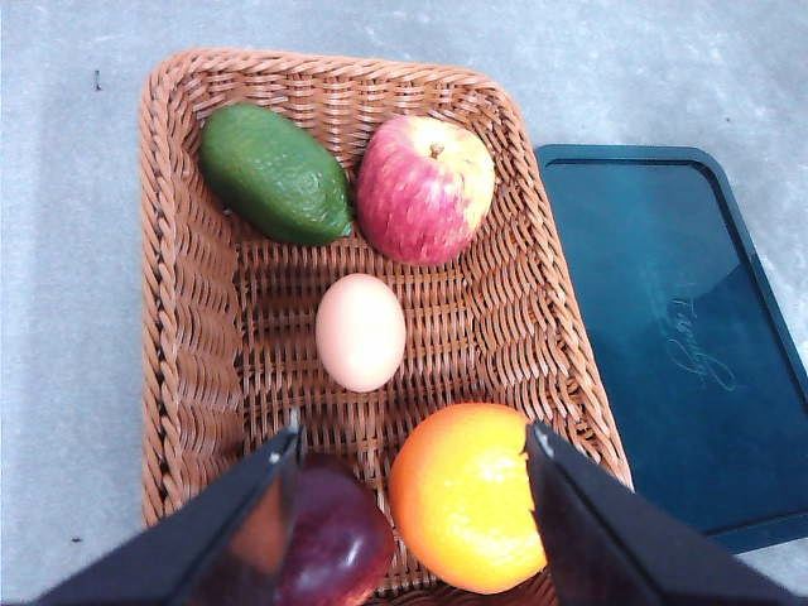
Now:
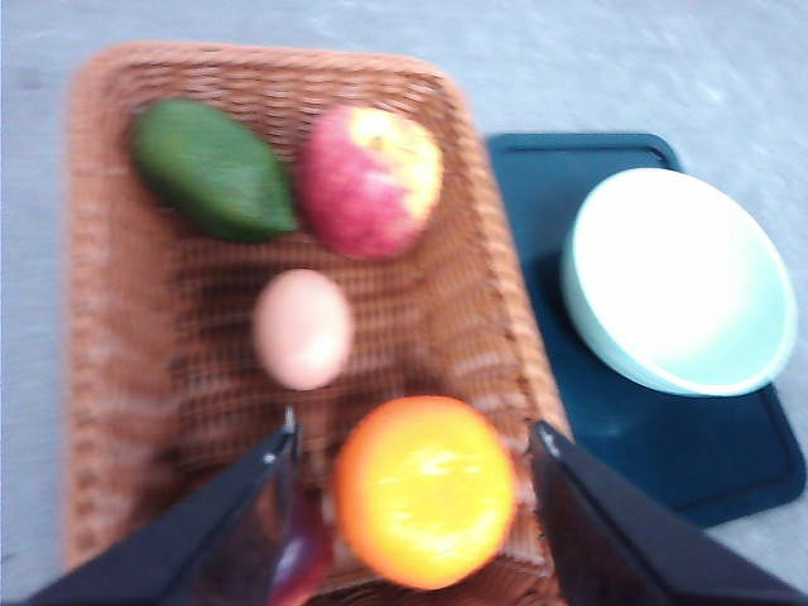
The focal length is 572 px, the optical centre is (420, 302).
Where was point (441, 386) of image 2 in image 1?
[493, 394]
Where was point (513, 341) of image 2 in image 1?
[565, 352]
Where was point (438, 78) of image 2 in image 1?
[489, 89]
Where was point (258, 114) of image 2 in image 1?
[317, 121]
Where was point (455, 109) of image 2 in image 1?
[506, 119]
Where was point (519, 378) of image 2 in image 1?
[575, 389]
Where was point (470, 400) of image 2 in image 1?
[524, 409]
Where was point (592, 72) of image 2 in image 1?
[638, 86]
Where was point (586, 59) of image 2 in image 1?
[632, 74]
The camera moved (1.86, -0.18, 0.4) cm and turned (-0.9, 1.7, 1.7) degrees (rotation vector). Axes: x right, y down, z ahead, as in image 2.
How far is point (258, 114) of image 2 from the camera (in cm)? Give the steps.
Match in image 1: (317, 121)
Lens distortion: small
With the camera's turn undone = (317, 121) rotated by (0.9, -1.7, -1.7) degrees = (293, 113)
Shift in x = 293 − 258 = 35 px
Pixels from centre = 293 − 420 = -127 px
Depth = (focal length × move right − pixels from centre × move ahead) ÷ shift = (572 × 1.86 − (-127) × 0.4) ÷ 35 = (1063.92 − (-50.8)) ÷ 35 = 1114.72 ÷ 35 = 31.8 cm
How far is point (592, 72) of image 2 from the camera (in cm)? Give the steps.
Match in image 1: (638, 86)
Lens distortion: small
With the camera's turn undone = (638, 86) rotated by (0.9, -1.7, -1.7) degrees = (613, 72)
Shift in x = 613 − 592 = 21 px
Pixels from centre = 613 − 420 = 193 px
Depth = (focal length × move right − pixels from centre × move ahead) ÷ shift = (572 × 1.86 − 193 × 0.4) ÷ 21 = (1063.92 − 77.2) ÷ 21 = 986.72 ÷ 21 = 47.0 cm
